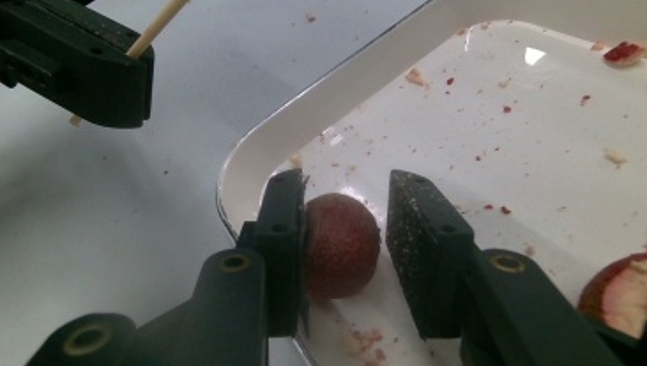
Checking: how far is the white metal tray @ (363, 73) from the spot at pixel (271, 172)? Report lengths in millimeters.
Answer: 54 millimeters.
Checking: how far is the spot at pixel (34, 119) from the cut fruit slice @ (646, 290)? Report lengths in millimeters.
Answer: 318 millimeters.
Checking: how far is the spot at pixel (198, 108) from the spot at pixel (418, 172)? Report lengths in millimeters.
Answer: 123 millimeters.
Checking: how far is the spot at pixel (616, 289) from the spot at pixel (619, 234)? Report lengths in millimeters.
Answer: 28 millimeters.
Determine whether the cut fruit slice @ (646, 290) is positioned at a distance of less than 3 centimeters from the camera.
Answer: Nope.
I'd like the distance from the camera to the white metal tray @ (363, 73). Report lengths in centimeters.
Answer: 15.4 centimeters.
